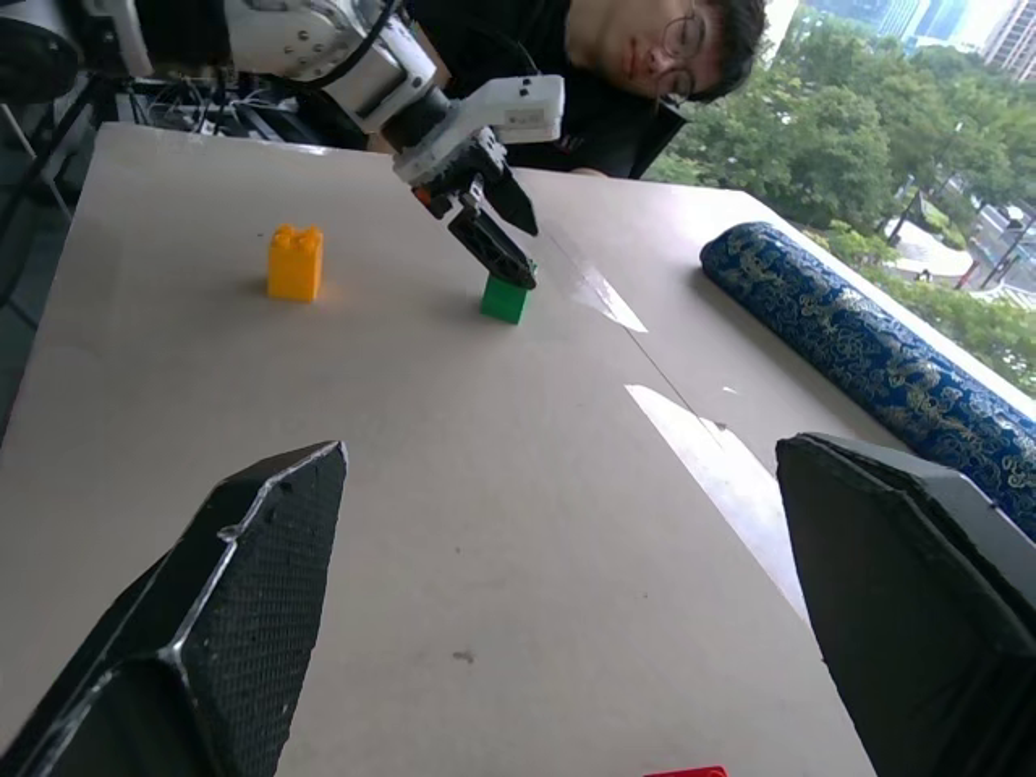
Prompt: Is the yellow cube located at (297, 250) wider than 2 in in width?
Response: No.

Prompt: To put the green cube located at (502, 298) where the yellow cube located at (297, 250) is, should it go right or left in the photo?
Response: left

